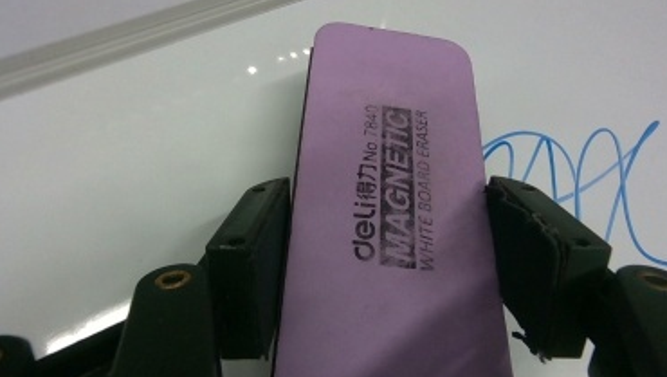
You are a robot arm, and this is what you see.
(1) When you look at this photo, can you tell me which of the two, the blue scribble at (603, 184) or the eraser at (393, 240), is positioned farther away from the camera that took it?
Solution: The blue scribble.
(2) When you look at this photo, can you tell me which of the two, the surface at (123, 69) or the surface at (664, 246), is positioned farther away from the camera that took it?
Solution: The surface at (123, 69).
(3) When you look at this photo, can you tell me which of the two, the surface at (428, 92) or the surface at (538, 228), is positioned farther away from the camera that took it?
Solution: The surface at (428, 92).
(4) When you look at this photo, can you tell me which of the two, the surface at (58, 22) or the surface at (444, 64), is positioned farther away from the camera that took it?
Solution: The surface at (58, 22).
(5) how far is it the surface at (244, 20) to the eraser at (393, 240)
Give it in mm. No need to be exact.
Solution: 125 mm.
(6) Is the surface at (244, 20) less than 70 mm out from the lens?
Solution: Nope.
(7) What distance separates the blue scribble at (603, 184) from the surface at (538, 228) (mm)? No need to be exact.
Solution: 93 mm.
